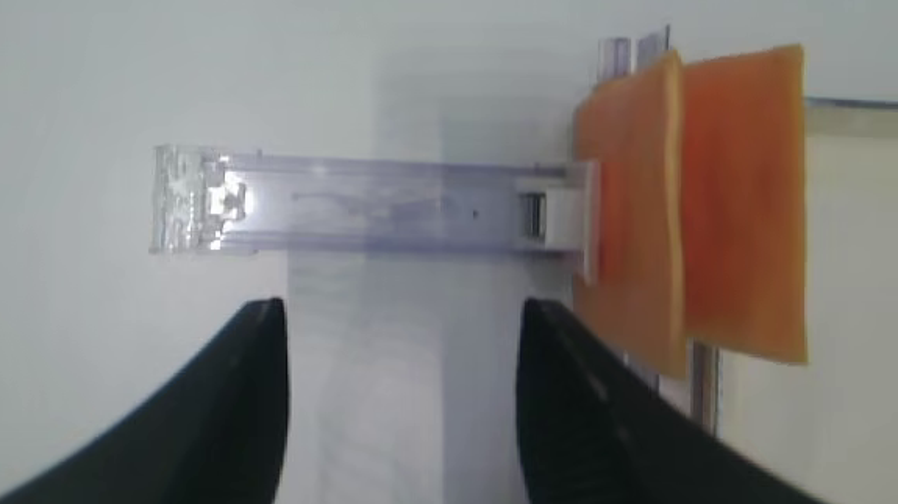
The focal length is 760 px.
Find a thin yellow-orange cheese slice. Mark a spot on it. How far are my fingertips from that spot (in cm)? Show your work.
Where the fingertips would meet: at (406, 328), depth ≈ 12.1 cm
Thin yellow-orange cheese slice: at (628, 125), depth ≈ 22.7 cm
Ahead = object depth − fingertip depth = 22.7 − 12.1 = 10.6 cm
Right of the fingertips ≈ 6.7 cm
Down from the fingertips ≈ -3.6 cm
Straight-line distance = √(ahead² + right² + down²) = √(10.6² + 6.7² + (-3.6)²) = 13.0 cm
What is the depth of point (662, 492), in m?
0.068
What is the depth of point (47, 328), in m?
0.287
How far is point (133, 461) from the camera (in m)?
0.073
